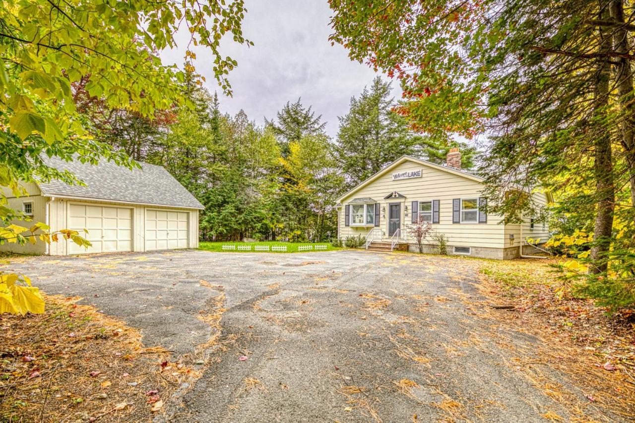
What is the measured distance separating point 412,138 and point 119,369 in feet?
79.7

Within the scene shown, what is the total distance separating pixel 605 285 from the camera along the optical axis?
2908 mm

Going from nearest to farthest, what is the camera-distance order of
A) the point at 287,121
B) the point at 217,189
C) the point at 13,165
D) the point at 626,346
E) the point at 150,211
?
the point at 626,346, the point at 13,165, the point at 150,211, the point at 217,189, the point at 287,121

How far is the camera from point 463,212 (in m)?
12.1

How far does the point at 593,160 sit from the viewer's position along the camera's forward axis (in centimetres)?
411

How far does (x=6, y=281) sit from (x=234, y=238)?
62.2 ft

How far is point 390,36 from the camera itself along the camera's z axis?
4105 mm

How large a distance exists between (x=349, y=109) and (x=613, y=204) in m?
24.5

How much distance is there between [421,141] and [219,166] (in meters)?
16.6

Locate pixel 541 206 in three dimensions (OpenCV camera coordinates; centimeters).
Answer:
(1152, -28, 1378)

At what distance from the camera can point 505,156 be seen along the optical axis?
427 cm

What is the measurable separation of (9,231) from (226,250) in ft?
39.4

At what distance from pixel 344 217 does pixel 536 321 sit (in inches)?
496

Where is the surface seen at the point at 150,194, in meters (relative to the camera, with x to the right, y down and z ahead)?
(-8.37, -0.85, 13.44)

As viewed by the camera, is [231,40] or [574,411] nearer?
[574,411]

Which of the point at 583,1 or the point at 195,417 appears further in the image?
the point at 583,1

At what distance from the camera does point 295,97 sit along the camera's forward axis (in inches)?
1019

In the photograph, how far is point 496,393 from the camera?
2.03 metres

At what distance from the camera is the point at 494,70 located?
3525mm

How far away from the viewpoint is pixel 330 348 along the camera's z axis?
2.71 m

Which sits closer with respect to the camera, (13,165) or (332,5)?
(13,165)

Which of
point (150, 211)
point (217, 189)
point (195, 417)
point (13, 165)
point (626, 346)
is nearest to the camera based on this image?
point (195, 417)

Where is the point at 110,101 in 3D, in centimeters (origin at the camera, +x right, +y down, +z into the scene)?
(-175, -93, 227)
